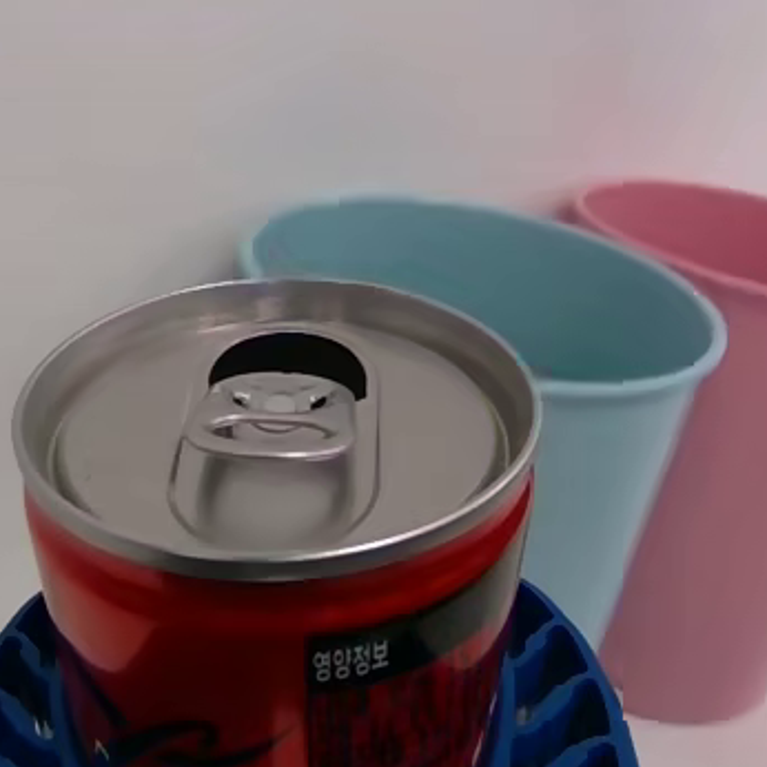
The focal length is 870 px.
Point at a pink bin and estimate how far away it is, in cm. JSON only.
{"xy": [745, 524], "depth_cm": 36.4}
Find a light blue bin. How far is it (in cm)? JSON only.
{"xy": [615, 362], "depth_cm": 34.4}
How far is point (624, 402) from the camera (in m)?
0.242
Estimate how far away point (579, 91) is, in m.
0.412
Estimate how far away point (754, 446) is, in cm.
34.8
